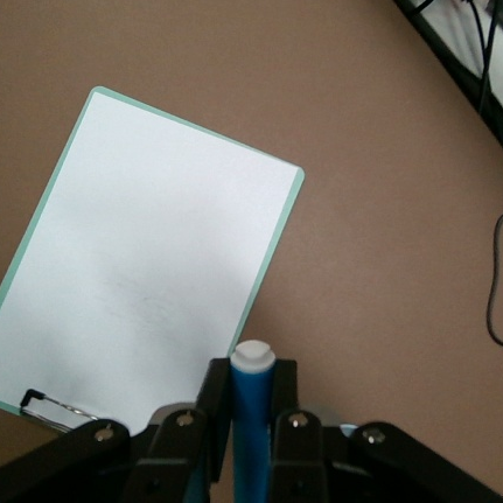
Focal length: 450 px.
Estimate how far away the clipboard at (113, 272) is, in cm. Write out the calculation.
Real span ≈ 22.2 cm
Opposite edges: (24, 235), (242, 327)
Apparent span = √((242 - 24)² + (327 - 235)²) = 237 px
Depth = focal length × real span / apparent span = 450 × 22.2 / 237 = 42.2 cm
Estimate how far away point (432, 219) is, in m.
0.437
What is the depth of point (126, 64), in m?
0.439
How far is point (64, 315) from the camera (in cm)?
41.4
